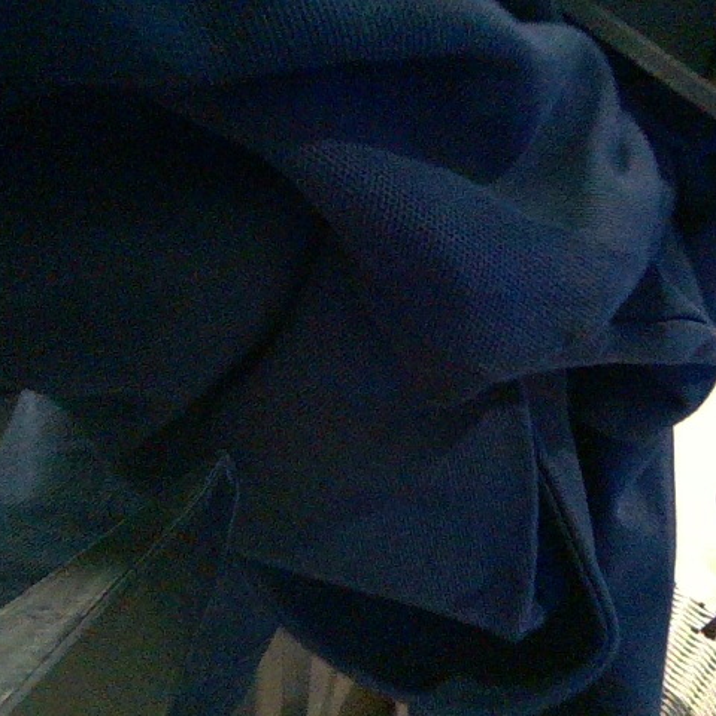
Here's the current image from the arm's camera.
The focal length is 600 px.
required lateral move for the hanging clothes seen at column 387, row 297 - left
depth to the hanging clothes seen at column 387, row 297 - 83 mm
